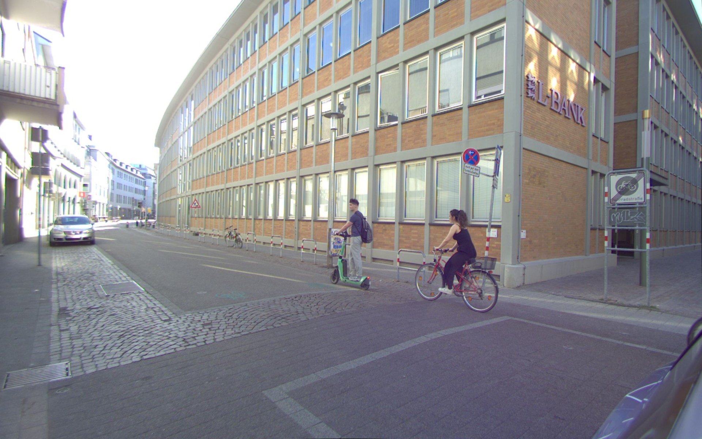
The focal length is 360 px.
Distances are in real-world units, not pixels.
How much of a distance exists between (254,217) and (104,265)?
1062 cm

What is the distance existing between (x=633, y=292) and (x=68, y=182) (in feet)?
212

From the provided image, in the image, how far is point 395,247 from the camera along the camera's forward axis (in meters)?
12.2

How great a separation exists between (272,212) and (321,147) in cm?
535

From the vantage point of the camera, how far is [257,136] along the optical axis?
21.1 m

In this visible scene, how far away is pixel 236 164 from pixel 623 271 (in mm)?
20996

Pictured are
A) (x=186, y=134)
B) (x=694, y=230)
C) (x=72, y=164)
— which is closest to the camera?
(x=694, y=230)

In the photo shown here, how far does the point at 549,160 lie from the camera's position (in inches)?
411

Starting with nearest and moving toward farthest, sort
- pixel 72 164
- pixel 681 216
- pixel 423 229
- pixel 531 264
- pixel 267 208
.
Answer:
1. pixel 531 264
2. pixel 423 229
3. pixel 267 208
4. pixel 681 216
5. pixel 72 164

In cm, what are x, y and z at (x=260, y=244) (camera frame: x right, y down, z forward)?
(-460, 153, 1938)

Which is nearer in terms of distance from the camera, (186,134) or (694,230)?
(694,230)

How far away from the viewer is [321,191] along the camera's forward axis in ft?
51.8

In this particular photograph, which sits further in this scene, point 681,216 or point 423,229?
point 681,216

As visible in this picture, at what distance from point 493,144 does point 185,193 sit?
3238 centimetres

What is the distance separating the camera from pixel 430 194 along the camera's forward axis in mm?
11098

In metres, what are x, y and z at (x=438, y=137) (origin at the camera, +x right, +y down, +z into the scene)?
(2.77, -2.26, 10.94)

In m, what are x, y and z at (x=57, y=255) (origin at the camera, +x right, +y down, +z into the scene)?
(-10.31, 1.37, 12.95)

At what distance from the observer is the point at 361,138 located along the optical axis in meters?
13.6

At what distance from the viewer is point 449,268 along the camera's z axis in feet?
21.5

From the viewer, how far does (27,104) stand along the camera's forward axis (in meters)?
10.00

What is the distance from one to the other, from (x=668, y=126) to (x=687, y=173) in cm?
651

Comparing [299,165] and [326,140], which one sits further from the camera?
[299,165]

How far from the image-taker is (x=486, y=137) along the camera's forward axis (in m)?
9.65
